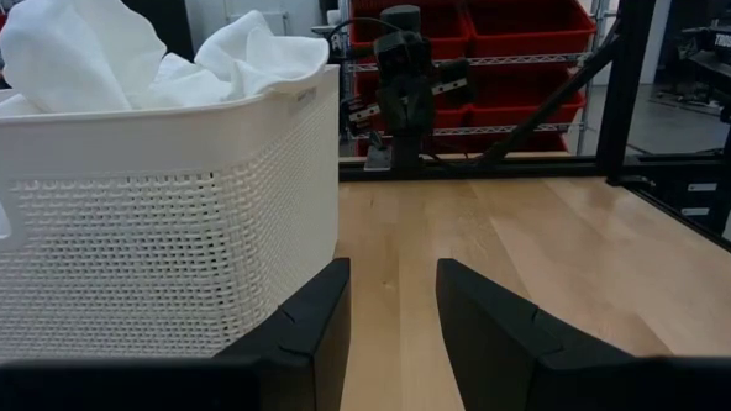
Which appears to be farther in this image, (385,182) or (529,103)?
(529,103)

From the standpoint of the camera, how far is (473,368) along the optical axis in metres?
0.08

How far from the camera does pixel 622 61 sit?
25.34 inches

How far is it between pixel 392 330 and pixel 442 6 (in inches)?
80.15

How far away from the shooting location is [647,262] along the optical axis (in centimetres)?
44.0

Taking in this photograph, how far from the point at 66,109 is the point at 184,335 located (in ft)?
0.43

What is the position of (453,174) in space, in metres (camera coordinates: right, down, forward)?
(0.162, -0.056, 0.737)

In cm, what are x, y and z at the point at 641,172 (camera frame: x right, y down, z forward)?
(49.4, -6.0, 71.4)

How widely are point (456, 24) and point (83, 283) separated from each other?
2172mm

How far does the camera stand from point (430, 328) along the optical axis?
1.153 ft

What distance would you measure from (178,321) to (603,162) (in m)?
0.74

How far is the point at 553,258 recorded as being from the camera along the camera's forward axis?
45.6cm

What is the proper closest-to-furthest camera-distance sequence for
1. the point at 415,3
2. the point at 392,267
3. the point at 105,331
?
the point at 105,331, the point at 392,267, the point at 415,3

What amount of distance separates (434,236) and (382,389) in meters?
0.26

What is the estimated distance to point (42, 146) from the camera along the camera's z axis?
0.15m

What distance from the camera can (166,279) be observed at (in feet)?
0.58

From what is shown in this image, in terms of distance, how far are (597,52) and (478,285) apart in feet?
2.44

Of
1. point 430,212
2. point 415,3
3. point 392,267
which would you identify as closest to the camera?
point 392,267

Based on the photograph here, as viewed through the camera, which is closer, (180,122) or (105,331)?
(180,122)

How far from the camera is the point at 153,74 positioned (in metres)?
0.25

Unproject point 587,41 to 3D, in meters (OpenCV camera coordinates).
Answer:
(1.053, -0.780, 1.897)

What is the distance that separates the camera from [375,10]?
177.5 centimetres

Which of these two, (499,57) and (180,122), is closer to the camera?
(180,122)
